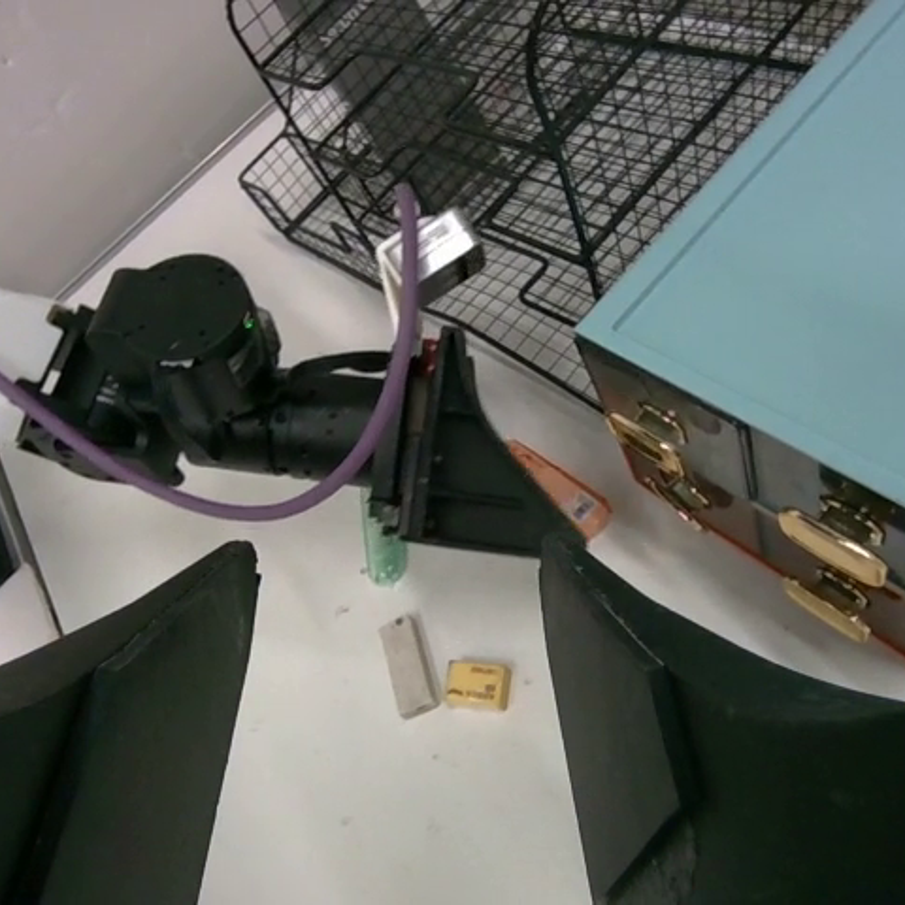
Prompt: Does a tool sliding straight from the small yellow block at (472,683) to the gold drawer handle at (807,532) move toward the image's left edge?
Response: No

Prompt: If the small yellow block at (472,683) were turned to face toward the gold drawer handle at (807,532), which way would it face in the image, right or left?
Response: Right

